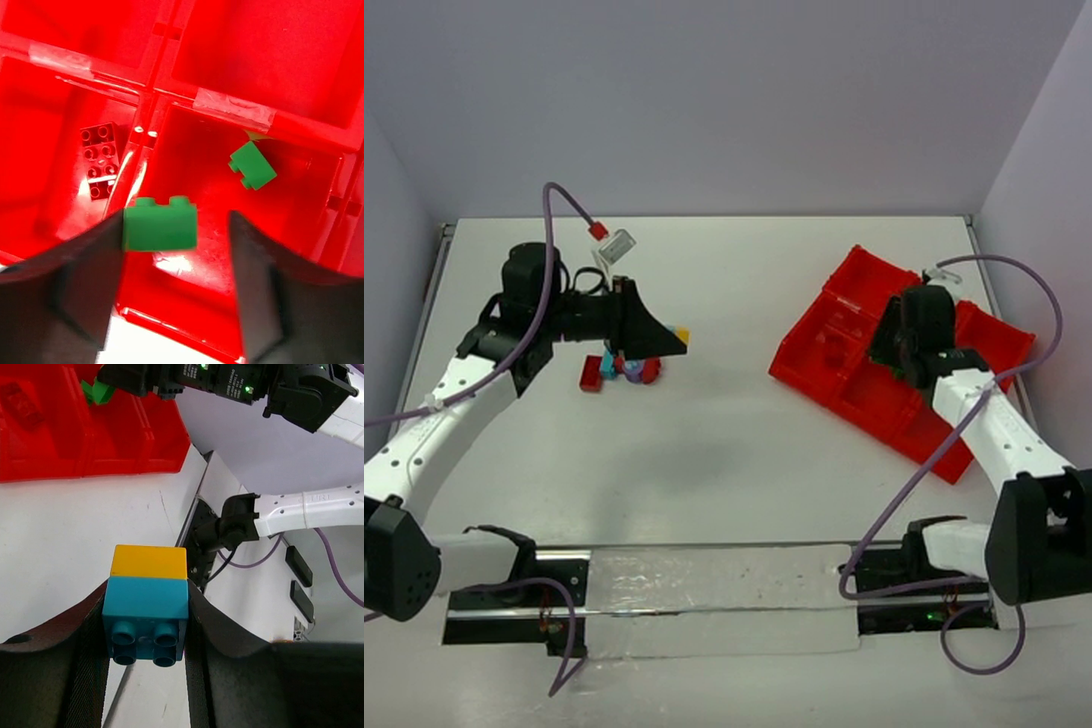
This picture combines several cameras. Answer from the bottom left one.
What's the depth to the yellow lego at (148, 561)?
4.9 inches.
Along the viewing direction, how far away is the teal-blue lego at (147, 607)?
4.2 inches.
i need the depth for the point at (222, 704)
2.5 inches.
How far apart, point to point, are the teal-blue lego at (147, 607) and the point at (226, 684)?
2.2 inches.
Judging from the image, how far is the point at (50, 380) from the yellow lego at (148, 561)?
16.3 inches.
